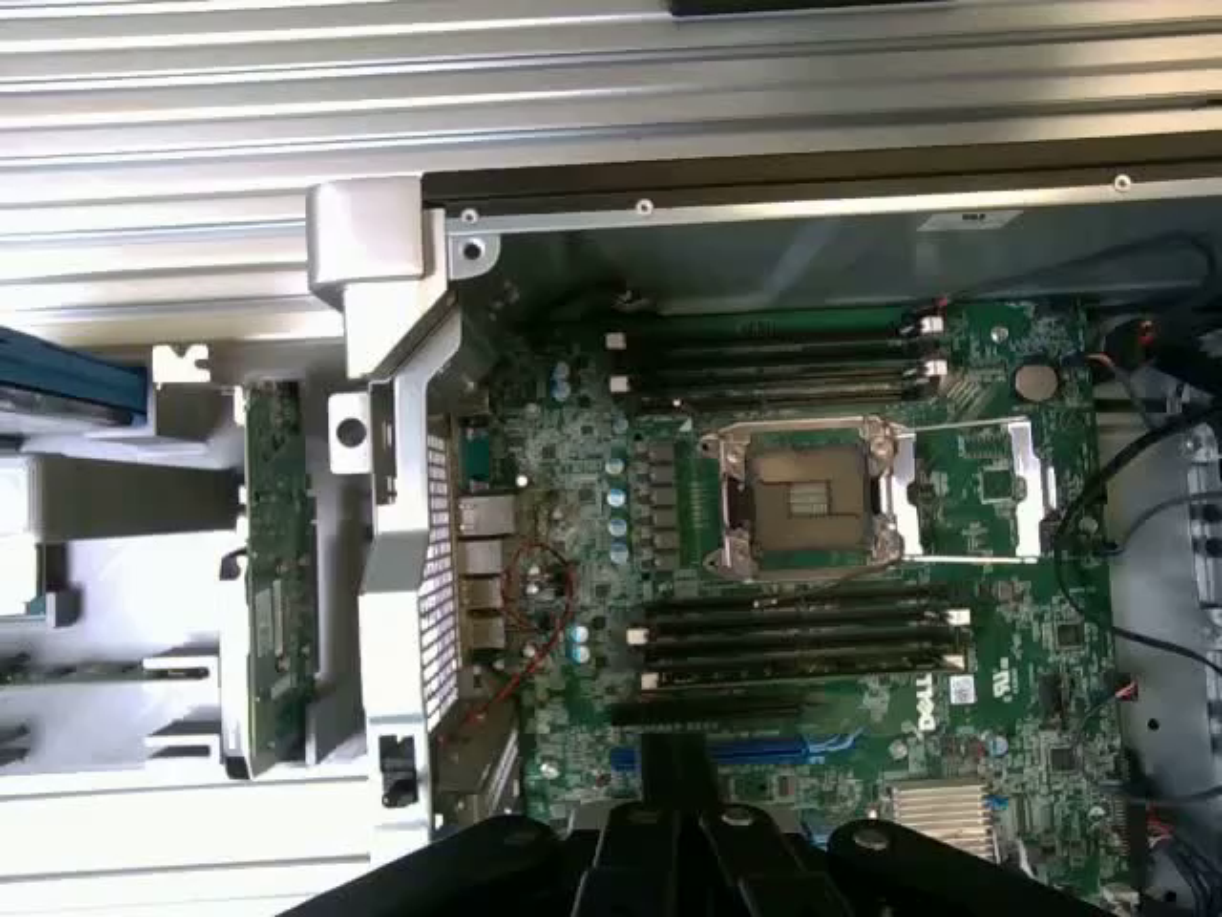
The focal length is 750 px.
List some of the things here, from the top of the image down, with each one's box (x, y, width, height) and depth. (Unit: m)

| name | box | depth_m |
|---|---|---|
| black cable | [949, 231, 269, 80] | 0.275 |
| green circuit board | [462, 302, 665, 598] | 0.354 |
| blue plastic part | [0, 329, 149, 91] | 0.275 |
| green circuit board | [244, 382, 75, 394] | 0.321 |
| gray metal block | [0, 455, 239, 88] | 0.236 |
| blue plastic part | [609, 730, 252, 42] | 0.350 |
| silver heat sink | [892, 778, 105, 84] | 0.347 |

